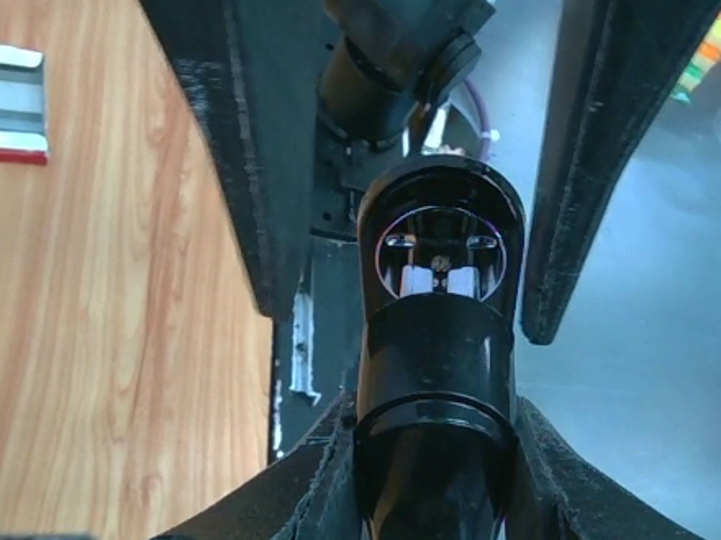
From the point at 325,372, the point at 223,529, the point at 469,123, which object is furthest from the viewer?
the point at 469,123

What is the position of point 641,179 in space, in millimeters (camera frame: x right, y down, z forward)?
(248, -81, 609)

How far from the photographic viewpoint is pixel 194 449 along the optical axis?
368 millimetres

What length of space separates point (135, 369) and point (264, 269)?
27.5cm

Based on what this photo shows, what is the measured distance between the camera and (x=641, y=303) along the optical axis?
1.769 feet

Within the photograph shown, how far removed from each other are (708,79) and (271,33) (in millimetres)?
744

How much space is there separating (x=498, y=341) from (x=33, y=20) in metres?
0.42

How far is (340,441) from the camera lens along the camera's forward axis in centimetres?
11.3

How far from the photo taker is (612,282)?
21.14 inches

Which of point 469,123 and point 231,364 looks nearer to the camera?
point 231,364

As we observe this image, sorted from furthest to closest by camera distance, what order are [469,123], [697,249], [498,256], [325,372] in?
[697,249] > [469,123] > [325,372] > [498,256]

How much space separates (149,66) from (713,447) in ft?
1.56

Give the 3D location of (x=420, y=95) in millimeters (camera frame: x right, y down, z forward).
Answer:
(35, -99, 413)

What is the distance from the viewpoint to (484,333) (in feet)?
0.39

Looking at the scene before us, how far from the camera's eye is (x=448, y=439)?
10.9cm

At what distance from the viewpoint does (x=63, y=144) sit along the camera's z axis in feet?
1.37

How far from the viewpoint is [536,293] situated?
0.12 m

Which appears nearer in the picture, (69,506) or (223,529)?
(223,529)

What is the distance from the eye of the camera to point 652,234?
22.91 inches

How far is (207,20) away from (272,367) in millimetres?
322

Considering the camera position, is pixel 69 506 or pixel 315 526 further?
pixel 69 506

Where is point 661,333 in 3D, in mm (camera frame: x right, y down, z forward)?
(237, 49, 534)

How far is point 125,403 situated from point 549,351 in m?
0.28
